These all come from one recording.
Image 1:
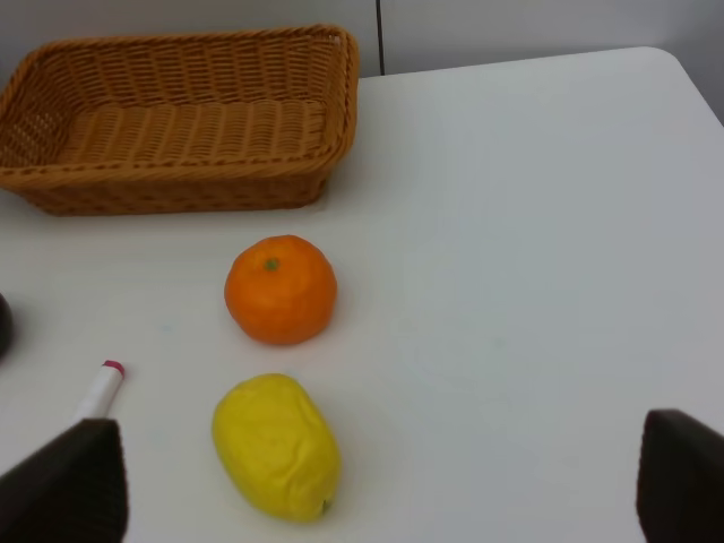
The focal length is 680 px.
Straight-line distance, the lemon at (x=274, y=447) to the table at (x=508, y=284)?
Close to 211 millimeters.

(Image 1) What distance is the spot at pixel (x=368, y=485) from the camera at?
383 millimeters.

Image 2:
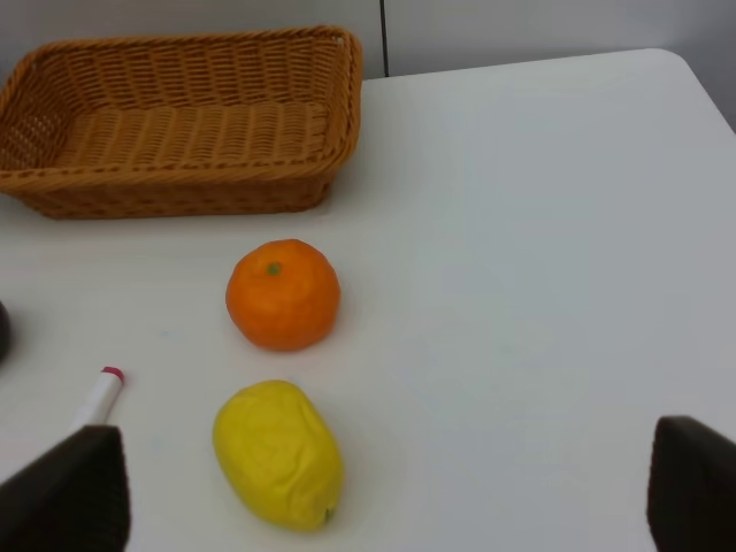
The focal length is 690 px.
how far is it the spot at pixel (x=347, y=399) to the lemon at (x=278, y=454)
Approximately 87 millimeters.

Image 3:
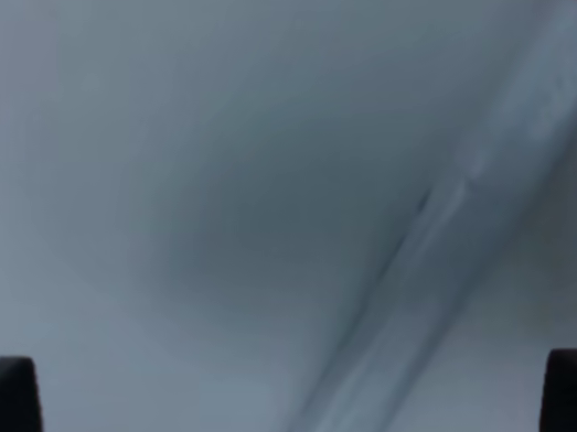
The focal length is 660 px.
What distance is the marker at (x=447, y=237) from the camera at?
Approximately 134 millimeters.

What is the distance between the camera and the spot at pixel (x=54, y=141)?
Looks like 139 millimeters.

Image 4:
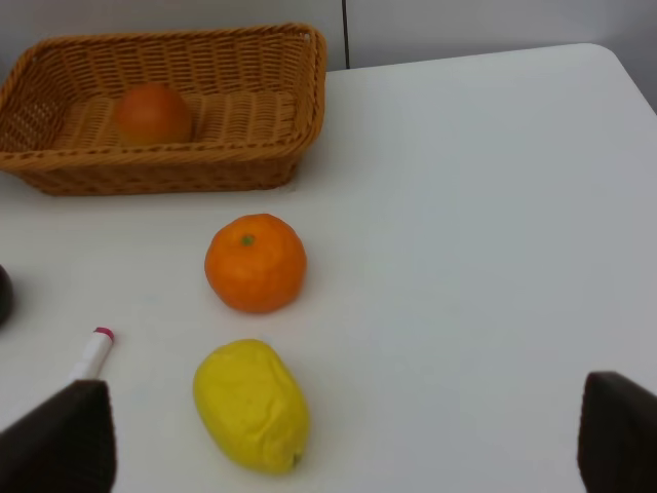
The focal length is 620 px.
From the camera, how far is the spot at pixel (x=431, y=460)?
I'd estimate 369 millimeters.

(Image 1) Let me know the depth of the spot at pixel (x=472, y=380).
The depth is 423 millimeters.

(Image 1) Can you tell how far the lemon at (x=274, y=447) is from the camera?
Estimated at 345 millimeters.

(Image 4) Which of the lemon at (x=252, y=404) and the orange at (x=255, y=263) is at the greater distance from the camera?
Farther: the orange

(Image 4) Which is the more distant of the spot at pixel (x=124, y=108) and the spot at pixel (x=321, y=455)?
I think the spot at pixel (x=124, y=108).

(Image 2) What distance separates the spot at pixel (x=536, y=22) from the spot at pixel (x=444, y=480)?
452 millimeters or so.

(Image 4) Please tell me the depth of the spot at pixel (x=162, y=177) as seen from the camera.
I'd say 517 millimeters.

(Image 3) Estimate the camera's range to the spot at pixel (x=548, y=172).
About 127 millimeters.

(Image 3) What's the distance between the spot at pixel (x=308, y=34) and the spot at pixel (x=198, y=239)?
About 48 millimeters, straight-line.

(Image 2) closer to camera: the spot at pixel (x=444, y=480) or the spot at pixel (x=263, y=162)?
The spot at pixel (x=444, y=480) is closer to the camera.

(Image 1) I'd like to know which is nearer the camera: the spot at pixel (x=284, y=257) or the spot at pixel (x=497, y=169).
The spot at pixel (x=284, y=257), by the look of it.

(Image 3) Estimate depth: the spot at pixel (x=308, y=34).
Around 123 millimeters.

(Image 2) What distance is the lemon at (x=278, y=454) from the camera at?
Its depth is about 345 millimeters.

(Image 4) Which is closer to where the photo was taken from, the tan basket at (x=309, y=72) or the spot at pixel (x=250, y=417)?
the spot at pixel (x=250, y=417)

